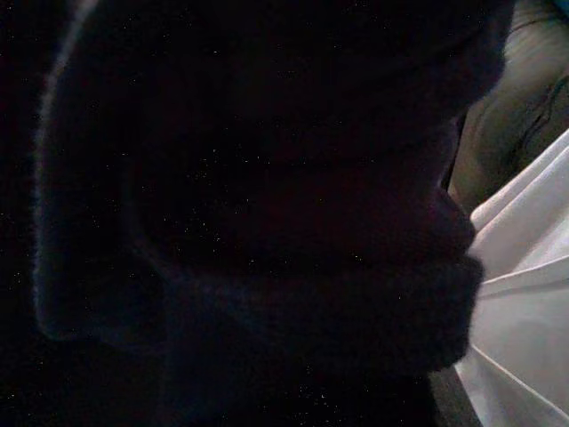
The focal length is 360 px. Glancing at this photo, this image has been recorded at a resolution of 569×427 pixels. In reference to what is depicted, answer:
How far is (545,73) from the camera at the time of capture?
1.398 ft

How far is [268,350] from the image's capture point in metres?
0.056

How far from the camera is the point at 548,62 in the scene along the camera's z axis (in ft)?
1.406

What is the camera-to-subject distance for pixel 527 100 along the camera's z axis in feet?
1.443

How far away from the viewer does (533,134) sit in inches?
17.17

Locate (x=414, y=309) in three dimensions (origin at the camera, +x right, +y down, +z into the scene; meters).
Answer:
(0.020, 0.016, 0.057)

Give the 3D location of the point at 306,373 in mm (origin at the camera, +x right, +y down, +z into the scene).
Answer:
(3, 26, 56)

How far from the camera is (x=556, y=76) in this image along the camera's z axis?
0.414 m

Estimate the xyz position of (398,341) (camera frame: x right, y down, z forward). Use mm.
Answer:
(18, 21, 56)

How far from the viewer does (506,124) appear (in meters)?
0.468

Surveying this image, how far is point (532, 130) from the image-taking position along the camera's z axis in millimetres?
436

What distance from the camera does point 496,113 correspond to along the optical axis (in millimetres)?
480
